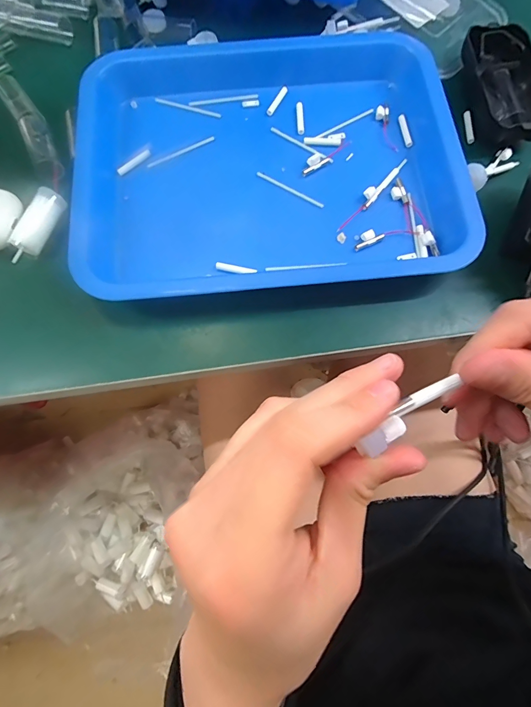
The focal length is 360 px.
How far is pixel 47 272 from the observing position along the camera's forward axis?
0.272m

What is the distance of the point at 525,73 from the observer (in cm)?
29.8

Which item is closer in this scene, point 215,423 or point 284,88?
point 284,88

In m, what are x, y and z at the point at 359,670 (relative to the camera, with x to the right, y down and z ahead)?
(0.068, 0.229, 0.262)

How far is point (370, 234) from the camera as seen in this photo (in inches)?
10.70

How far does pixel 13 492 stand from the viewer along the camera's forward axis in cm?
64.1

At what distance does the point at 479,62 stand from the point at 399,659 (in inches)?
18.79

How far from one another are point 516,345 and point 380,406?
0.061 meters

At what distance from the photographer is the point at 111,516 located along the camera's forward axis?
0.647 metres

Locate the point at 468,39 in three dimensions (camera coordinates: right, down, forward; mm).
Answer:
(174, -270, 312)

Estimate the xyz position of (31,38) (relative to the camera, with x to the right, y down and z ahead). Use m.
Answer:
(-0.212, -0.286, 0.329)

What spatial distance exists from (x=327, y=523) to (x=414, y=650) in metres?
0.243

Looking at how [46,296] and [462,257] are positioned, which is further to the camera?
[46,296]

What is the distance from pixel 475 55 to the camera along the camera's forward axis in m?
0.306

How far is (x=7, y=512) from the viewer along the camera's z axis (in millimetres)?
596

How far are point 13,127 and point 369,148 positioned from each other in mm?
293

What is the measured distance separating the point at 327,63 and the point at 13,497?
766 mm

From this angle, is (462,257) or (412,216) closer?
(462,257)

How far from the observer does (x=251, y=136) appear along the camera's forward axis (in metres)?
0.304

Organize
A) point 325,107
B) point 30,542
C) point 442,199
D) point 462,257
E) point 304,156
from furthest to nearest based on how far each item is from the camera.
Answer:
1. point 30,542
2. point 325,107
3. point 304,156
4. point 442,199
5. point 462,257

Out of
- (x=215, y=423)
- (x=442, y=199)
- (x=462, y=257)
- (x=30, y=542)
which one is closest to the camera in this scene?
(x=462, y=257)

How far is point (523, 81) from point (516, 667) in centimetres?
44.3

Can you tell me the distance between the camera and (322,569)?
0.119 metres
